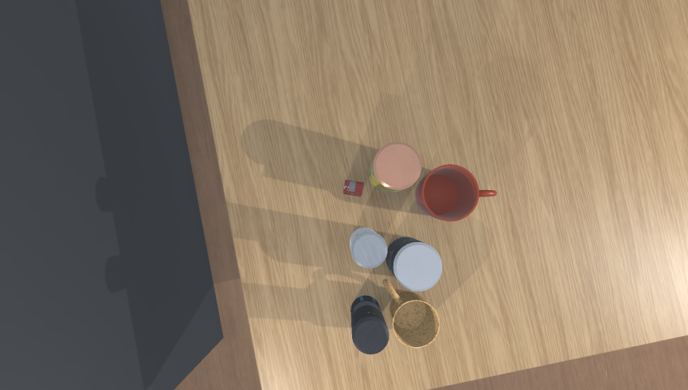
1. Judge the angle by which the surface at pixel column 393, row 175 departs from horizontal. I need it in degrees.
Roughly 0°.
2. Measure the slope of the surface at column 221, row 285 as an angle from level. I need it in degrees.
Roughly 0°.
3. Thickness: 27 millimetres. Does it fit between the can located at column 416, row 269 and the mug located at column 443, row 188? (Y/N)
Y.
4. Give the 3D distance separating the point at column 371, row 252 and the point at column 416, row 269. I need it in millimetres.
Roughly 78 millimetres.
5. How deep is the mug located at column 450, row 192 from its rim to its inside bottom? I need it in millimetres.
Roughly 79 millimetres.
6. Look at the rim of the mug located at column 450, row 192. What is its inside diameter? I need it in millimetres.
Roughly 85 millimetres.
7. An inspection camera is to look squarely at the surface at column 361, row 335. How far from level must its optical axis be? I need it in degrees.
Roughly 90°.
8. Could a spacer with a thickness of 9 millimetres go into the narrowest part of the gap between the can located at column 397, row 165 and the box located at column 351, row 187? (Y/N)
Y.
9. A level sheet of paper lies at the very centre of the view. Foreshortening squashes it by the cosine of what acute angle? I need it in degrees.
Roughly 2°.
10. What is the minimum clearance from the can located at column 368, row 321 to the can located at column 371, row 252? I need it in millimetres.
Roughly 68 millimetres.
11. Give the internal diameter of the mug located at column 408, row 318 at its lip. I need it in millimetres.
Roughly 71 millimetres.
